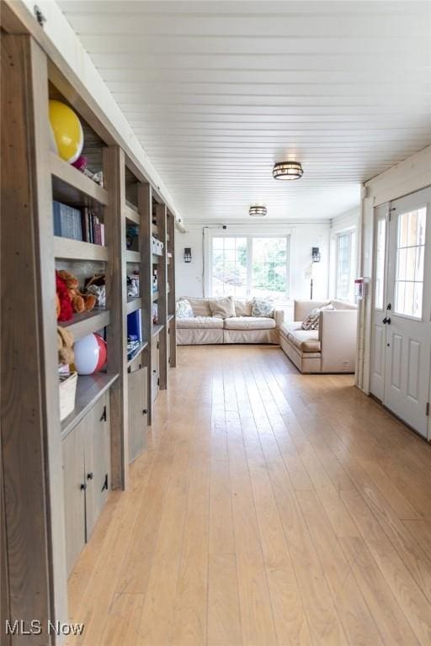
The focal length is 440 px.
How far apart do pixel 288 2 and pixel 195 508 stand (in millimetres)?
2438

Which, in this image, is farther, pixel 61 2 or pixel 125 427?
pixel 125 427

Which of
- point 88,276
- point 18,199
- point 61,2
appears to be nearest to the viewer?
point 18,199

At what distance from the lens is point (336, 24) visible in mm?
1761

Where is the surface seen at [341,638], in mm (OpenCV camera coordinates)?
(461, 1157, 1604)

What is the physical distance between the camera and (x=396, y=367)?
4.14 metres

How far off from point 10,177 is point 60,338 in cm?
60

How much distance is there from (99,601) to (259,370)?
4412mm

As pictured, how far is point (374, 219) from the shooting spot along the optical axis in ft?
15.3

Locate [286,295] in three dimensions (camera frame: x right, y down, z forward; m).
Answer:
(1.46, -0.56, 9.00)

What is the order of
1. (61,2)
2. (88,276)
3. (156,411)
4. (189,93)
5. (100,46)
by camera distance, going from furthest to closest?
(156,411) → (88,276) → (189,93) → (100,46) → (61,2)

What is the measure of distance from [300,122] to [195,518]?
255 centimetres

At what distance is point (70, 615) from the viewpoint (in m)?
1.71

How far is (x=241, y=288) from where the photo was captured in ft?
29.7

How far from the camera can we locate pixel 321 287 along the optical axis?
29.5ft

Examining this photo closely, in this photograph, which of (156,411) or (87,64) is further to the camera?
(156,411)

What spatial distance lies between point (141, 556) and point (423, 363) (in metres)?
2.67

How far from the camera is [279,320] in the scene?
26.4ft

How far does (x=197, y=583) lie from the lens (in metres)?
1.89

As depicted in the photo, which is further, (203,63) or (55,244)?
(203,63)

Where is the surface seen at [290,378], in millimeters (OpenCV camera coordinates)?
(970, 710, 5645)

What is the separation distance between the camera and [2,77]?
1.31 meters

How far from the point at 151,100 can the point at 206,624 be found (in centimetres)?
263
